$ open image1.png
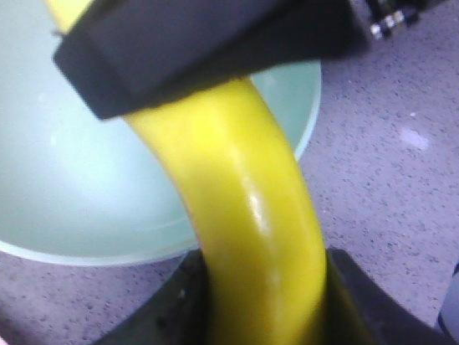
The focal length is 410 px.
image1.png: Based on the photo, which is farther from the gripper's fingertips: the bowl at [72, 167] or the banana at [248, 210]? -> the bowl
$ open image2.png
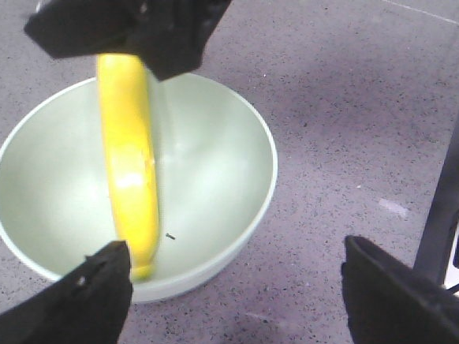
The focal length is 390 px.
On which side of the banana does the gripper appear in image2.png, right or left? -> right
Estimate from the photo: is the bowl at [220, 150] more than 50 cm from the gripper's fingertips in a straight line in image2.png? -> nope
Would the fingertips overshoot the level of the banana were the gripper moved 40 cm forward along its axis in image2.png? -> yep
